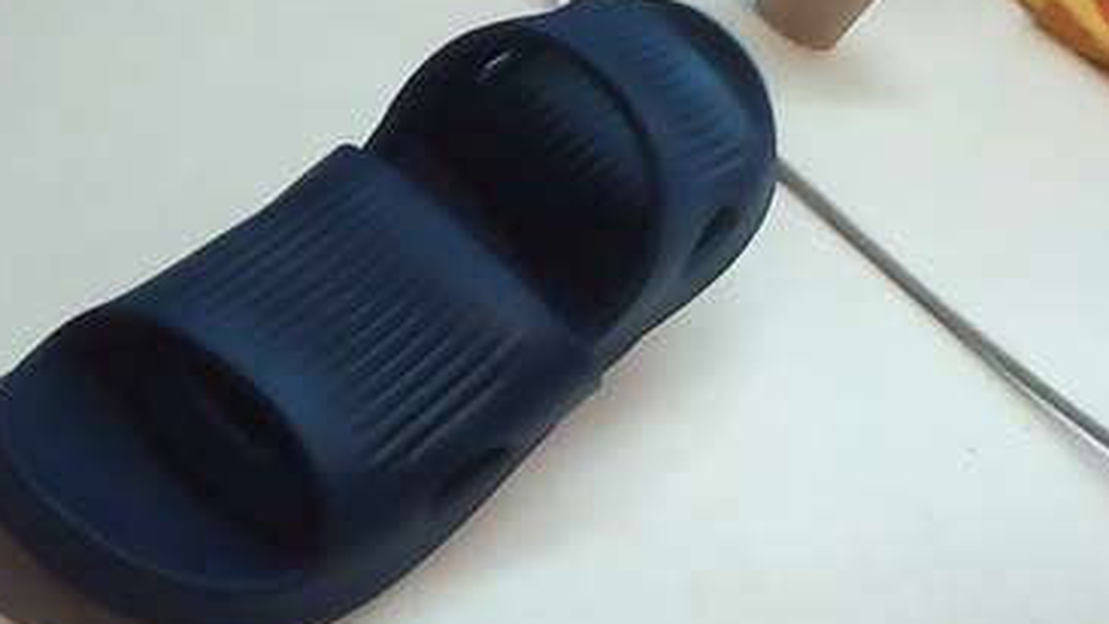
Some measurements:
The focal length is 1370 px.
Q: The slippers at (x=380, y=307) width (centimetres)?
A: Something like 11 centimetres.
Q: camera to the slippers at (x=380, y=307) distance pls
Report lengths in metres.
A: 0.39 metres or so.
